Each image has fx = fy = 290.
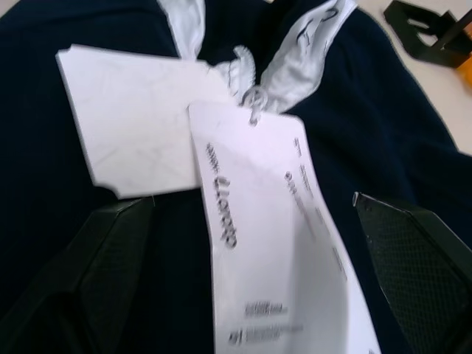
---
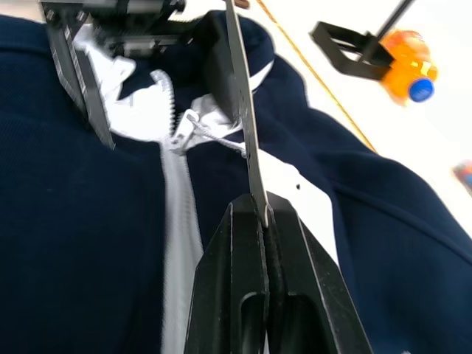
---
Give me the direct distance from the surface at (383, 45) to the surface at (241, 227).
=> 44.7 cm
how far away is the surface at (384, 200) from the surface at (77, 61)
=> 18.1 cm
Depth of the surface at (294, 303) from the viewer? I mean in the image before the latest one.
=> 9.6 cm
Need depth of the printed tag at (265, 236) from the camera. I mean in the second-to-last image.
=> 10.4 cm
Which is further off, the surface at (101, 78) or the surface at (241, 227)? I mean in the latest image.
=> the surface at (101, 78)
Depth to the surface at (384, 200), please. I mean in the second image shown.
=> 15.6 cm
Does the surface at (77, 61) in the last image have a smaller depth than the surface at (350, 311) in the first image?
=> no
